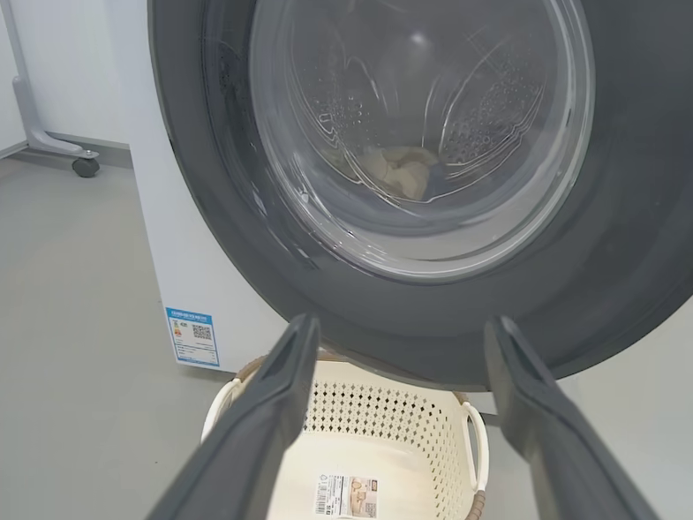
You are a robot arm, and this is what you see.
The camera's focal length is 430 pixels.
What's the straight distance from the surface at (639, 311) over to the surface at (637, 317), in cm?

My estimate is 0.4 cm.

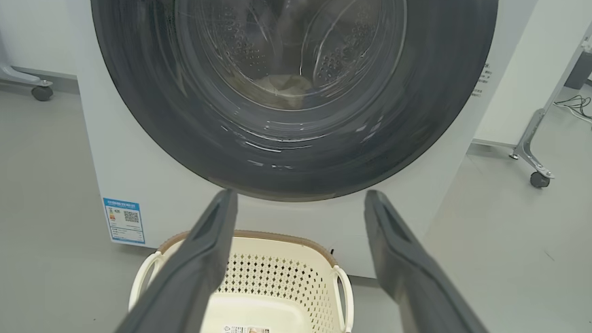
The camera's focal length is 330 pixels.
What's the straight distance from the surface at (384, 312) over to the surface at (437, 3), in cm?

My estimate is 53.1 cm.

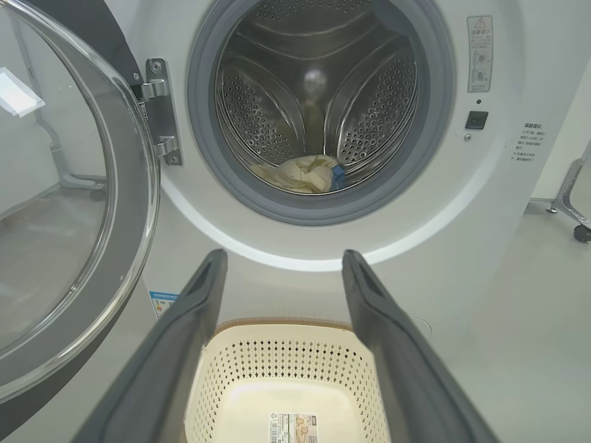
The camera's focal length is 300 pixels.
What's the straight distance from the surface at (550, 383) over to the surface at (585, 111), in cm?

My estimate is 85.4 cm.

